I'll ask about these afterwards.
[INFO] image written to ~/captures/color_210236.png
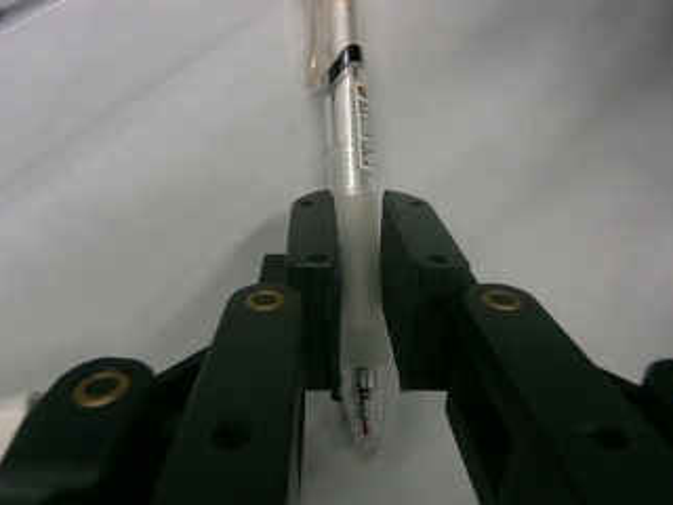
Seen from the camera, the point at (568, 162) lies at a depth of 13.3 centimetres.
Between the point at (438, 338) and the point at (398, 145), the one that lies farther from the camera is the point at (398, 145).
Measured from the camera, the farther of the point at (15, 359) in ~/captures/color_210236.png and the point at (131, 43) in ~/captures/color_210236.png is the point at (131, 43) in ~/captures/color_210236.png.
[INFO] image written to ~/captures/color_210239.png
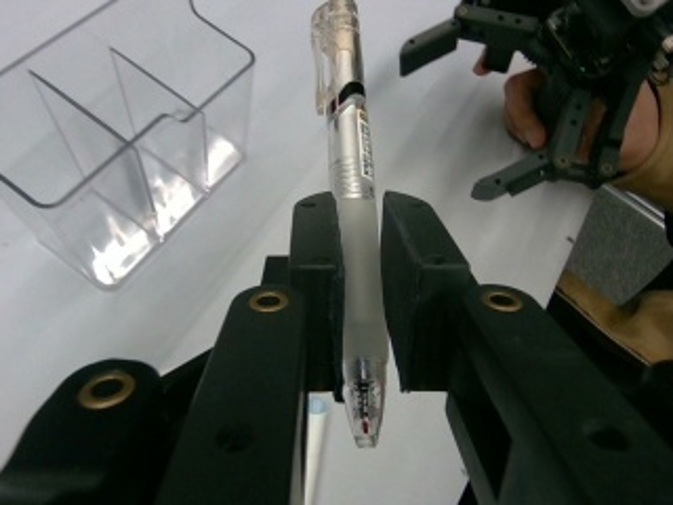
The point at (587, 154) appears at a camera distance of 27.7 centimetres.
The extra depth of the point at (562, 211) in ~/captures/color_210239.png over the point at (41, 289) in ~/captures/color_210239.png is 9.9 centimetres.
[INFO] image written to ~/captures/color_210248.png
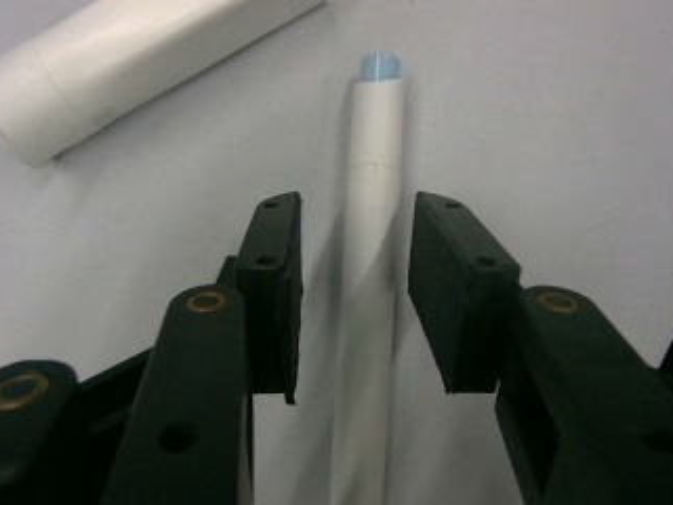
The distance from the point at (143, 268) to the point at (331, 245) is 5.0 centimetres.
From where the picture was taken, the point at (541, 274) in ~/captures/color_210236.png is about 12.1 centimetres away.
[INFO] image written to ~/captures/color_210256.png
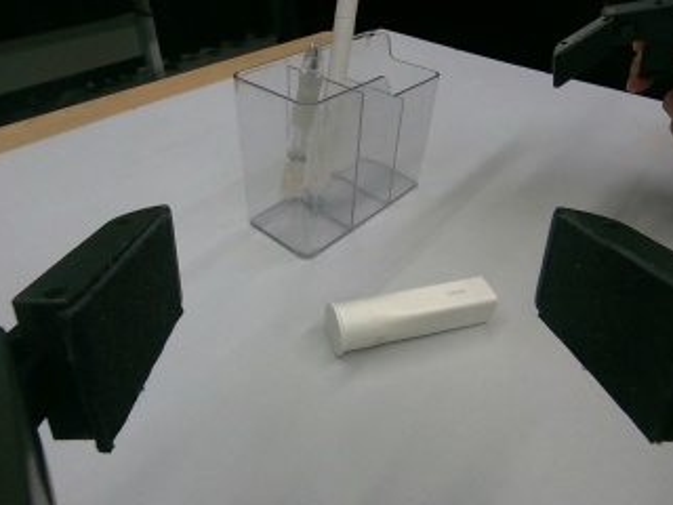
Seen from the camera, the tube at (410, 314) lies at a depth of 23.2 centimetres.
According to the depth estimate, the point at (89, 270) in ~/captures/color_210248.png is 12.1 centimetres from the camera.
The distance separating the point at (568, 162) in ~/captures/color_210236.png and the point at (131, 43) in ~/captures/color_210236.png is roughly 12.8 centimetres.
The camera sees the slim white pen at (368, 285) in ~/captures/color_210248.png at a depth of 10.8 centimetres.
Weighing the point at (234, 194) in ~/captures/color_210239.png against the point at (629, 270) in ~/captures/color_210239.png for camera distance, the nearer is the point at (234, 194) in ~/captures/color_210239.png.
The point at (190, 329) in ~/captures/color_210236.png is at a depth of 10.4 centimetres.
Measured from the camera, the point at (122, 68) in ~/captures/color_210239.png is 22.8 centimetres away.
